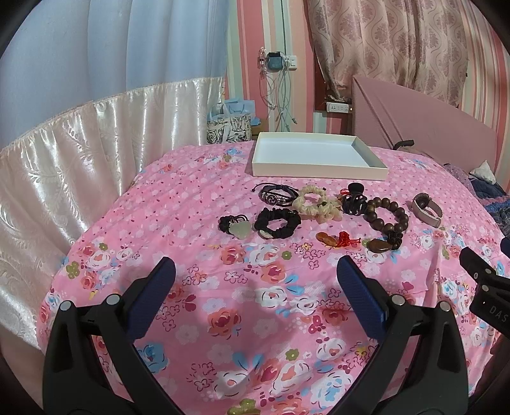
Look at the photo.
(1) How wide do my fingers need to spread to hold the black scrunchie at x=268, y=215?
Solution: approximately 6.2 cm
(2) How far into the scene is the black scrunchie at x=268, y=215, counting from the camera?
Solution: approximately 31.4 cm
